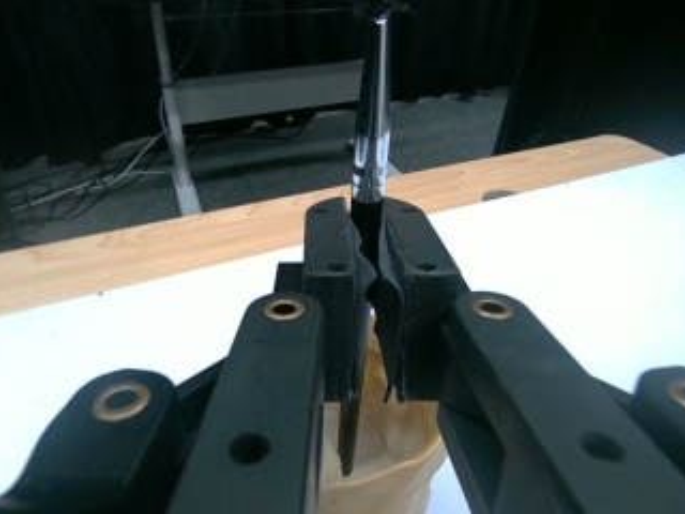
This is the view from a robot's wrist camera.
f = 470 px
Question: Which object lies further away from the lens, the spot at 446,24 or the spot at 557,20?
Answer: the spot at 446,24

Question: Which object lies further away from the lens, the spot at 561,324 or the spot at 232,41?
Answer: the spot at 232,41

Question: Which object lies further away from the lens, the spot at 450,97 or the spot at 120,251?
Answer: the spot at 450,97

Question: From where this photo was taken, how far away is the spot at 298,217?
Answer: 40 cm

